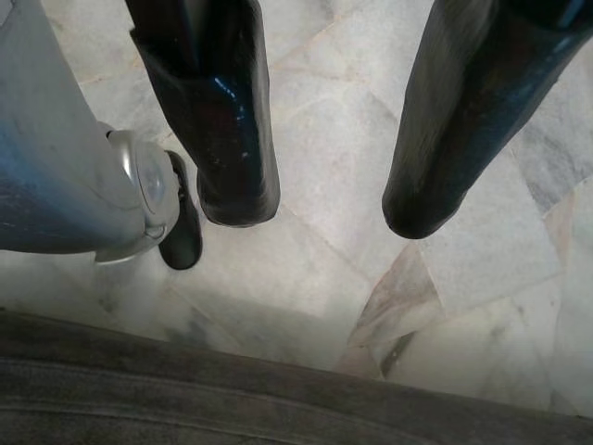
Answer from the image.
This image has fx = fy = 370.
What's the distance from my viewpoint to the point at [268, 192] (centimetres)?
8.4 centimetres, roughly.
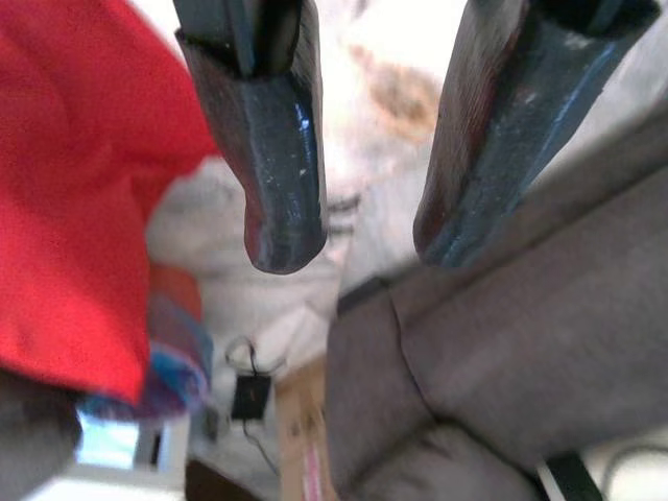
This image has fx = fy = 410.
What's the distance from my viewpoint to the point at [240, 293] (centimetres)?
100.5 centimetres, roughly.
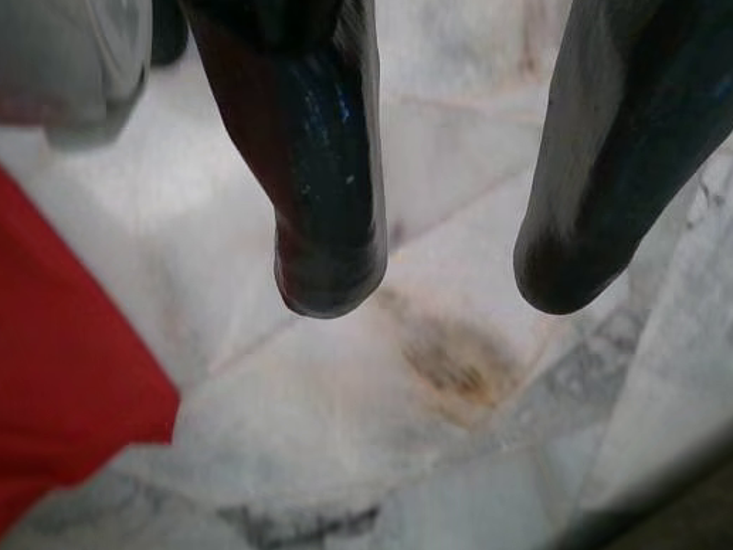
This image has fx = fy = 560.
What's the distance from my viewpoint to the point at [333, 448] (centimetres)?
68.0 centimetres, roughly.
